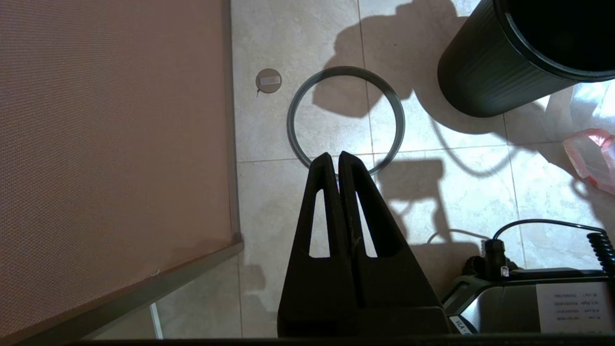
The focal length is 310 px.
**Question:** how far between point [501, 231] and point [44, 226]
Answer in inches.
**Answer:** 29.5 inches

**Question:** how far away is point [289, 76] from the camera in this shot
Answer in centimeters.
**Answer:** 71.8 centimeters

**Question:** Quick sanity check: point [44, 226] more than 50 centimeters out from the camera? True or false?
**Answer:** False

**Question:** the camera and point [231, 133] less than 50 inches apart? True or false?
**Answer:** True

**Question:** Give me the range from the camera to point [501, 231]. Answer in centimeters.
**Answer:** 66.3 centimeters

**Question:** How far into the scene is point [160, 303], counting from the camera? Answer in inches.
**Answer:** 25.9 inches

